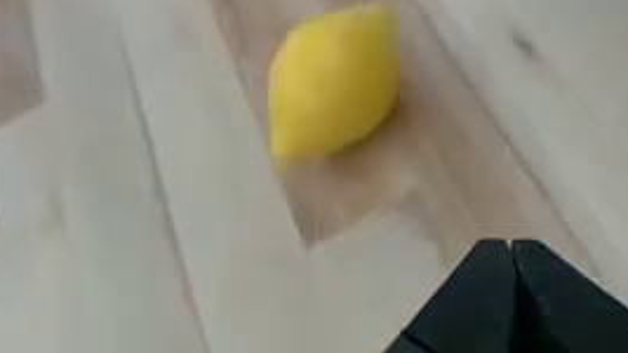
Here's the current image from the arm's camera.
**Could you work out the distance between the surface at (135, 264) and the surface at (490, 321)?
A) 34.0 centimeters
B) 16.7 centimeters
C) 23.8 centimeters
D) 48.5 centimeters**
C

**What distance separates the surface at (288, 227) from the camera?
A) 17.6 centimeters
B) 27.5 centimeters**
B

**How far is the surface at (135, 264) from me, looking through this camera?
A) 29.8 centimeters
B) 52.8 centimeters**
A

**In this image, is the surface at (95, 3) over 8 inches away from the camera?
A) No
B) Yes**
B

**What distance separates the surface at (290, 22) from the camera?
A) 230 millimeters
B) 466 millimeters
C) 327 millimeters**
C

